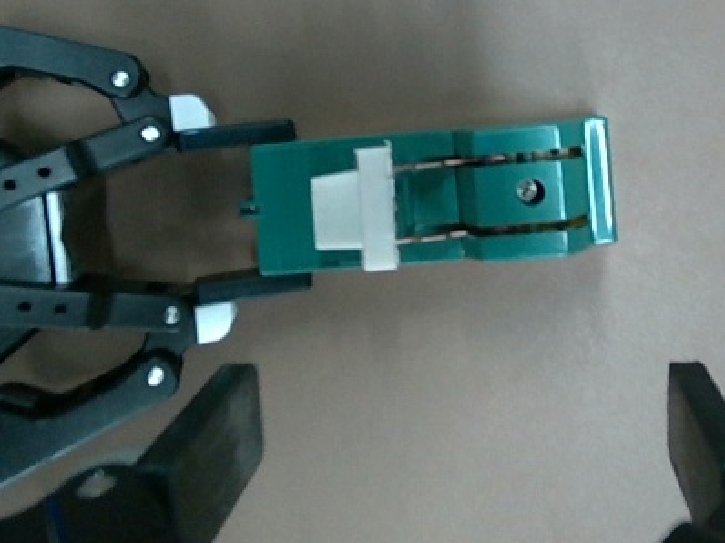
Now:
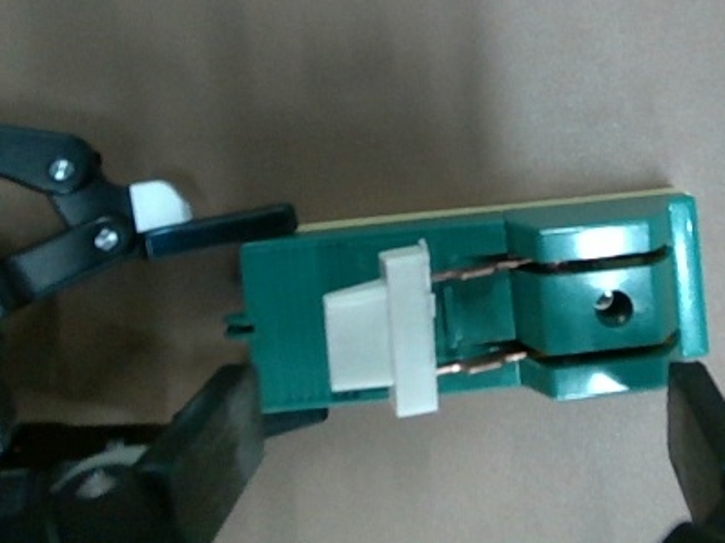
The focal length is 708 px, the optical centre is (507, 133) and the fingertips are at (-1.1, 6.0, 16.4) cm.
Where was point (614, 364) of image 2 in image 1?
[532, 235]
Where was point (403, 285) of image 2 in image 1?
[370, 171]
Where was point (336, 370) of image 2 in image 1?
[319, 234]
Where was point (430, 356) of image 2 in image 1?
[391, 227]
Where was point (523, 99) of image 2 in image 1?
[478, 41]
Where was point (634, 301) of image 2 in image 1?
[547, 187]
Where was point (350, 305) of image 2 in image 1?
[331, 185]
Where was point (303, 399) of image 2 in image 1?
[294, 266]
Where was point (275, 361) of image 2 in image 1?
[275, 236]
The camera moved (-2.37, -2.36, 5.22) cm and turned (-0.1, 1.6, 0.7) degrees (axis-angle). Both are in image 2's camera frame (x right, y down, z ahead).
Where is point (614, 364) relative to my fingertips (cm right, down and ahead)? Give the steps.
In image 1: (532, 235)
Lens distortion: small
With the camera's turn undone = (532, 235) rotated by (0.1, -1.6, -0.7) degrees = (513, 233)
Disparity in y = 233 - 364 = -131 px
Pixels from centre = 233 - 133 = 100 px
Depth = (focal length * move down - pixels from centre * move ahead) / disparity = (708 * (-2.36) - 100 * 5.22) / (-131) = (-1670.88 - 522) / (-131) = -2192.88 / (-131) = 16.7 cm
Right of the camera = (x - centre x) * depth / focal length = (614 - 507) * 16.7 / 708 = 2.5 cm
Down from the camera = (y - centre y) * depth / focal length = (364 - 133) * 16.7 / 708 = 5.4 cm
From the fingertips = (right, down, depth) - fingertips = (2.5, 5.4, 16.7) - (-1.1, 6.0, 16.4) = (3.6, -0.6, 0.3) cm
Would closing now pinch that exact spot? maybe
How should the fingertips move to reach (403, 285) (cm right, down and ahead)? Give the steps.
In image 1: (370, 171)
Lens distortion: small
With the camera's turn undone = (370, 171) rotated by (0.1, -1.6, -0.7) degrees = (350, 172)
Disparity in y = 172 - 285 = -113 px
Pixels from centre = 172 - 133 = 39 px
Depth = (focal length * move down - pixels from centre * move ahead) / disparity = (708 * (-2.36) - 39 * 5.22) / (-113) = (-1670.88 - 203.58) / (-113) = -1874.46 / (-113) = 16.6 cm
Right of the camera = (x - centre x) * depth / focal length = (403 - 507) * 16.6 / 708 = -2.4 cm
Down from the camera = (y - centre y) * depth / focal length = (285 - 133) * 16.6 / 708 = 3.6 cm
From the fingertips = (right, down, depth) - fingertips = (-2.4, 3.6, 16.6) - (-1.1, 6.0, 16.4) = (-1.3, -2.4, 0.2) cm
Would closing now pinch that exact spot? no
